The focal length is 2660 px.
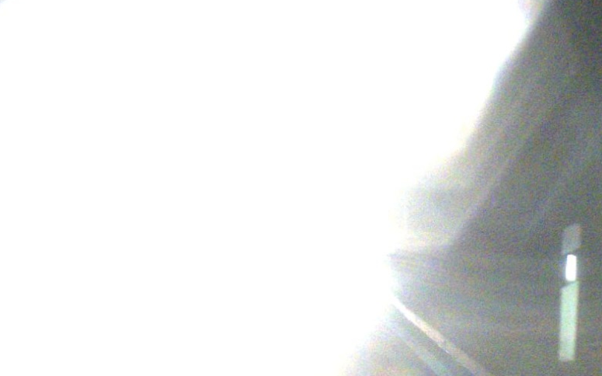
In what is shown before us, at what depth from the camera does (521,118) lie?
49.7 meters

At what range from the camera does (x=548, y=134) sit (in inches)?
1950

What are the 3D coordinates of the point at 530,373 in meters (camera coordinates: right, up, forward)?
(1.73, -1.39, 19.99)

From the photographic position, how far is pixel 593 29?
40228 mm

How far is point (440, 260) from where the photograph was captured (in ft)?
136

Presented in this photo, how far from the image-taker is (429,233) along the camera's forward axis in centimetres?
4971

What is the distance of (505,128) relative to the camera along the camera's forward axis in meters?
49.7

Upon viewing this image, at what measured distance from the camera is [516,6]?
49.6 meters

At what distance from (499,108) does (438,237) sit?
265 centimetres

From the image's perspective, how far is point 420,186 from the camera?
4985cm

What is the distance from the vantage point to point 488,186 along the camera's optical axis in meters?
49.7

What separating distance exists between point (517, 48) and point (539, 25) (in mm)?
603

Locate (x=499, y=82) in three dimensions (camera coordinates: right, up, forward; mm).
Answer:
(3718, 1952, 49722)

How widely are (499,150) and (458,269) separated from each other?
31.5ft

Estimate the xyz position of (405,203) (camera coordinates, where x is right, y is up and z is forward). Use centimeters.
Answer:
(195, -29, 4984)
